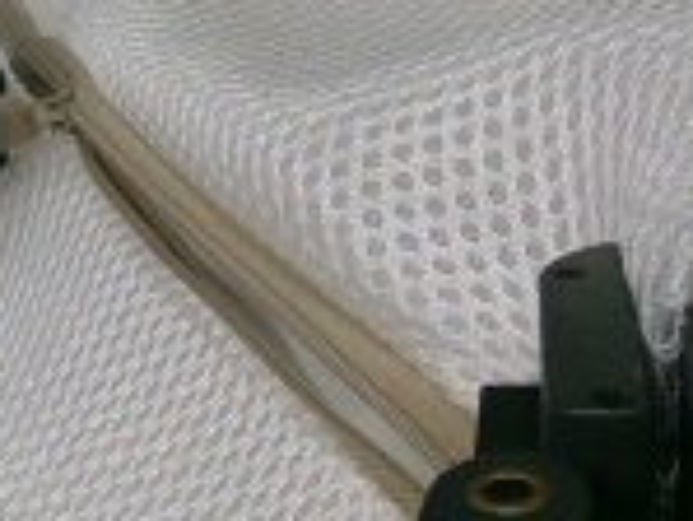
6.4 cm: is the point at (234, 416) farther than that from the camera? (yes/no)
yes

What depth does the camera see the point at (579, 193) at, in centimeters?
12.3 cm

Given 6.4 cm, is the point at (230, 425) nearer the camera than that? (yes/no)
no

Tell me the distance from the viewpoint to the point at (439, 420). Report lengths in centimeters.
11.6 cm

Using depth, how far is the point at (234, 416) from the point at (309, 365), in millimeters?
12 mm

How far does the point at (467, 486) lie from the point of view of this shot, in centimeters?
7.2 cm

